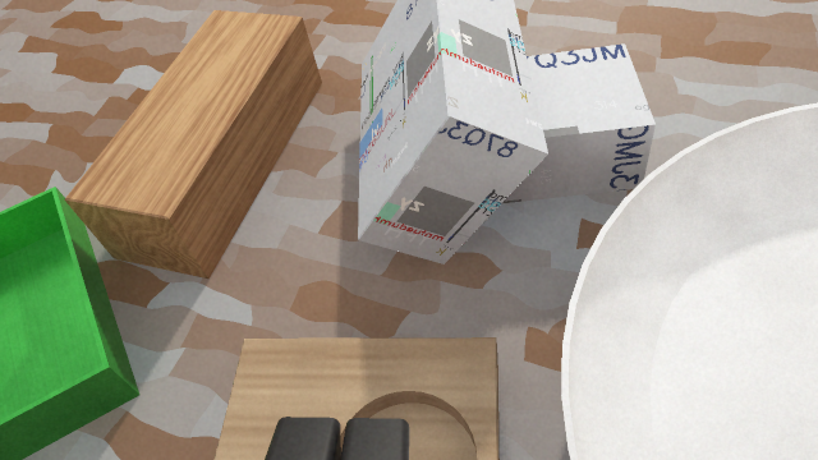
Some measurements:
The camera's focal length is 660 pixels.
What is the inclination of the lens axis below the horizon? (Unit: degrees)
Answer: 51°
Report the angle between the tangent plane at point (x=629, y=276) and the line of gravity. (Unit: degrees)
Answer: 54°
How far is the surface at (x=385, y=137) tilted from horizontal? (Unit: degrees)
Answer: 55°
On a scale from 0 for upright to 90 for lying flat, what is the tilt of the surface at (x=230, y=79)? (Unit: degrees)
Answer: 90°
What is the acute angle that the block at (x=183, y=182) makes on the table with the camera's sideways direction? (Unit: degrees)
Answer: 72°
